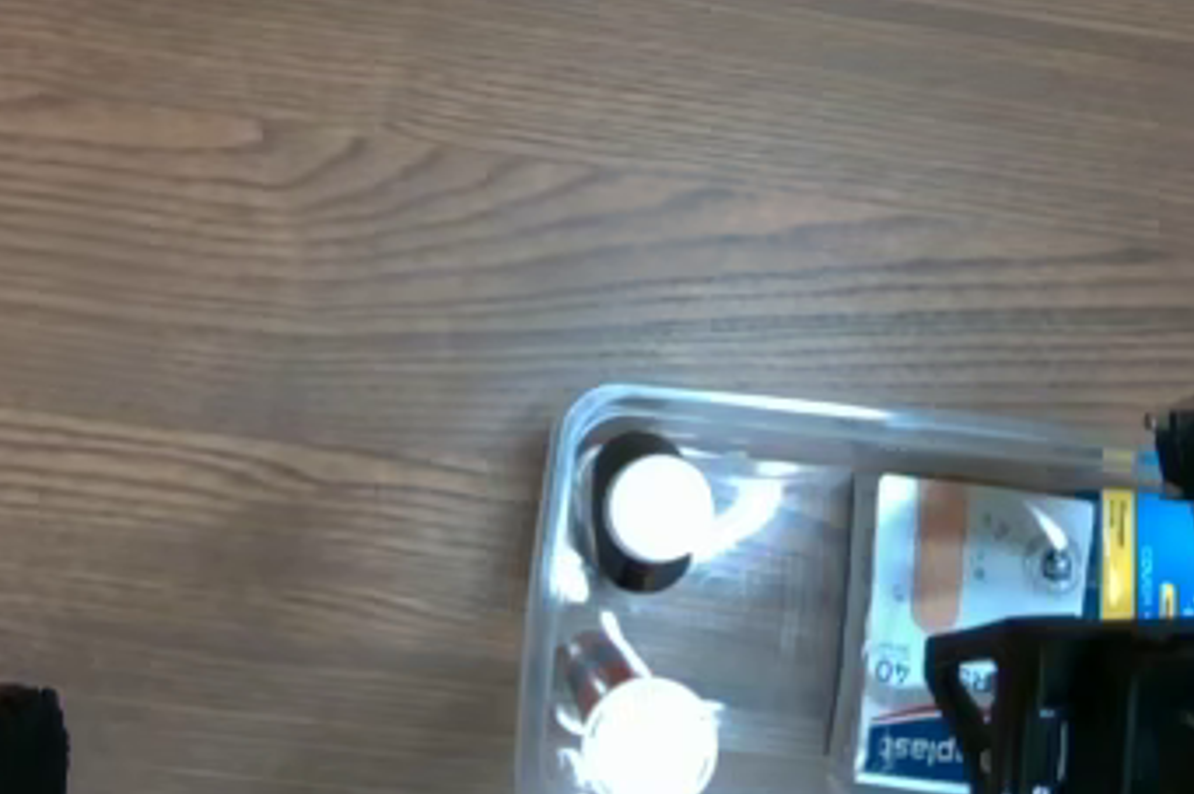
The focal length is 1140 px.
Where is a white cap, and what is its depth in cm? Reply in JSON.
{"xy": [656, 491], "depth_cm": 32.0}
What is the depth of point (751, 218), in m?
0.459
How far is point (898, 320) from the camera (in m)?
0.460
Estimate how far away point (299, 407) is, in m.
0.427
